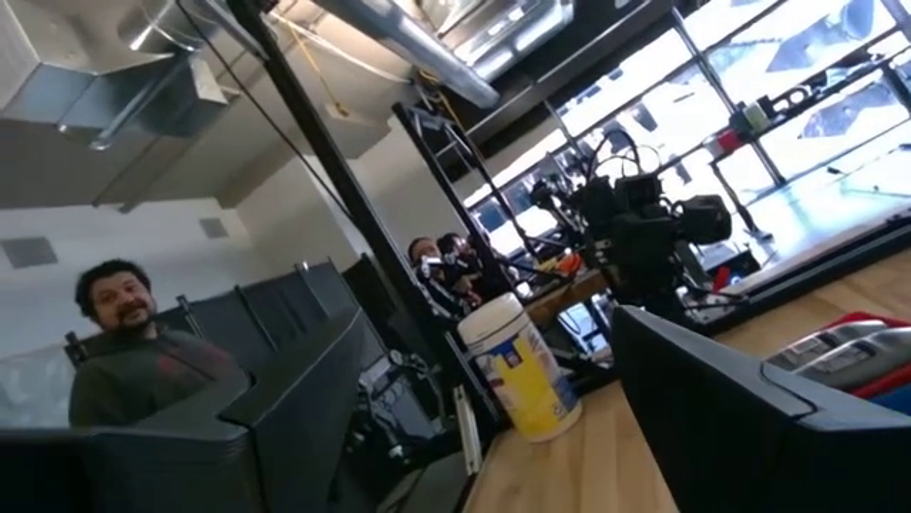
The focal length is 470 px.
To grasp the white-lidded container @ (504, 341), the gripper must open about 10 cm.
End to end, the white-lidded container @ (504, 341) spans about 22 cm.
